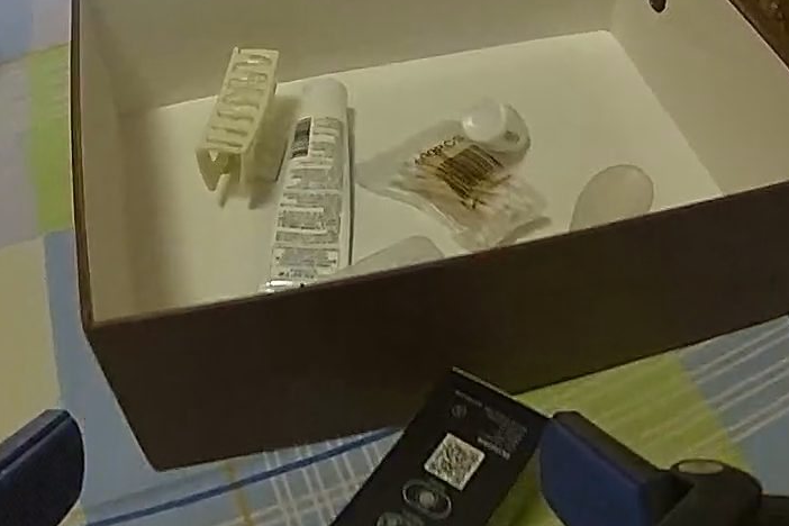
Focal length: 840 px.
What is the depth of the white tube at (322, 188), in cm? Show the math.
True span ≈ 3.7 cm
Opposite edges: (281, 182), (349, 193)
Span in the image = √((349 − 281)² + (193 − 182)²) = 69 px
Distance = focal length × true span / span in the image = 840 × 3.7 / 69 = 45.0 cm
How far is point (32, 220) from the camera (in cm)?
46.4
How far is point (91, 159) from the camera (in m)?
0.362
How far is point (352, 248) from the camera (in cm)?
43.9
